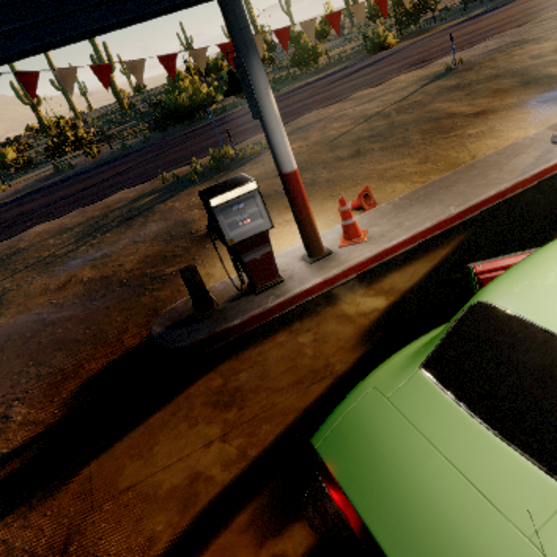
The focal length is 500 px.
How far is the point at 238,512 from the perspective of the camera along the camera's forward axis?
167 inches

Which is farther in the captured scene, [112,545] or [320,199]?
[320,199]

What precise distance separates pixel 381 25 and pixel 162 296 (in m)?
34.9

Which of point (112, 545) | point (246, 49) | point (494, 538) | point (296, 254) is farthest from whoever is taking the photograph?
point (296, 254)

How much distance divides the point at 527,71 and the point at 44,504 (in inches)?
578

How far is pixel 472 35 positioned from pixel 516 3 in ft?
26.2

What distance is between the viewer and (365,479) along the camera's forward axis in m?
2.90

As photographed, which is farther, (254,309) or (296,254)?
(296,254)

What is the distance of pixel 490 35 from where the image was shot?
19567 millimetres

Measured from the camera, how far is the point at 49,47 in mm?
7589

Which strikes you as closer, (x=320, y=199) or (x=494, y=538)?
(x=494, y=538)

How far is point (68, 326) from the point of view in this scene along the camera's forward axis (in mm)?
8944

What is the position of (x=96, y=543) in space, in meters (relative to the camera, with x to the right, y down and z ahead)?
(-1.55, 2.29, 4.59)

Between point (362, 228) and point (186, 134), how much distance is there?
17.4 metres

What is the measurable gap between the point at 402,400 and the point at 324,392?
80.2 inches

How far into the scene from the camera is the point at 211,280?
863cm

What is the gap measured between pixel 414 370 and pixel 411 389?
15 cm

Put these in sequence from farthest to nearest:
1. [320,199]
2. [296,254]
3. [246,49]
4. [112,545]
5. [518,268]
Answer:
[320,199], [296,254], [246,49], [112,545], [518,268]

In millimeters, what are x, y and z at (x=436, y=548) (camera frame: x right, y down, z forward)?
(767, 1290, 2374)

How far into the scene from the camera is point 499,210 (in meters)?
7.30

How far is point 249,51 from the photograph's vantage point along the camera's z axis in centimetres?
624

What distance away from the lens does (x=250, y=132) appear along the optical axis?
18.0 meters

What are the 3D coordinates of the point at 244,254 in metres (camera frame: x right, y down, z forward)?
(-0.42, -0.34, 6.87)
